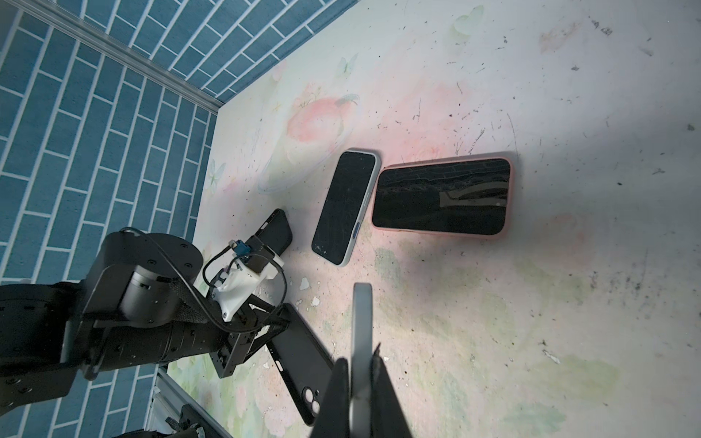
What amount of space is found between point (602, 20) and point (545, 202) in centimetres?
15.6

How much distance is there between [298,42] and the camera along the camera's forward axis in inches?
22.09

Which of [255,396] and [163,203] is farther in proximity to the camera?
[163,203]

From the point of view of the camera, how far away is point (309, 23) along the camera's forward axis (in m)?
0.517

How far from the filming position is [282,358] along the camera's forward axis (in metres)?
0.368

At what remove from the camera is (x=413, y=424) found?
24.4 cm

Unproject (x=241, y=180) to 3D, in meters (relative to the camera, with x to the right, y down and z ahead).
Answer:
(-0.267, -0.106, 0.572)

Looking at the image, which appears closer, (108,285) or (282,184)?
(108,285)

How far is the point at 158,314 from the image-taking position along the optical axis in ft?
0.670

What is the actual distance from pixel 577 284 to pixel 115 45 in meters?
0.979

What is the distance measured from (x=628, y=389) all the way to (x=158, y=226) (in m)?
0.888

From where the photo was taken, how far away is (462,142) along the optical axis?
0.268 m

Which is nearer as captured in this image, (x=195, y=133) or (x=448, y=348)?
(x=448, y=348)

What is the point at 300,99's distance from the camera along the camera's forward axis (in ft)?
1.589

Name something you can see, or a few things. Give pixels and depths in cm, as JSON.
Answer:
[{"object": "pink case", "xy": [442, 197], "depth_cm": 25.9}, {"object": "grey case", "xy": [347, 206], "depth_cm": 33.8}, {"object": "empty black phone case", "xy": [303, 364], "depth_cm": 34.0}]

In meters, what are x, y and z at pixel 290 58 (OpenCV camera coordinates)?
(-0.144, -0.351, 0.540)

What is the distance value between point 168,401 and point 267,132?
63.6cm

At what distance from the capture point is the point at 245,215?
0.529 meters
